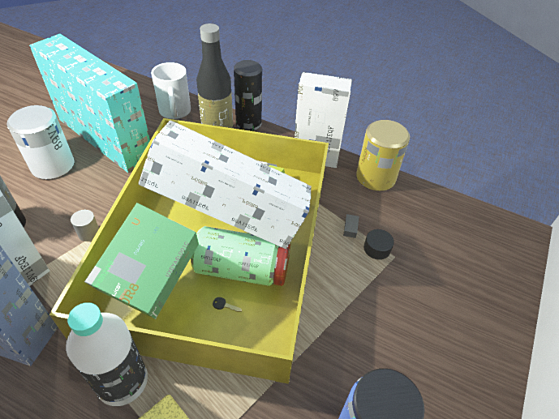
Question: Work out how far the can at (248, 95) is from the camera's viewpoint.
Answer: It's roughly 33.4 in from the lens.

Question: Work out how far the box at (225, 185) is from the camera's viewpoint.
Answer: It's roughly 23.3 in from the lens.

Question: Work out how far the jar at (380, 414) is from the camera's viewpoint.
Answer: It's roughly 17.7 in from the lens.

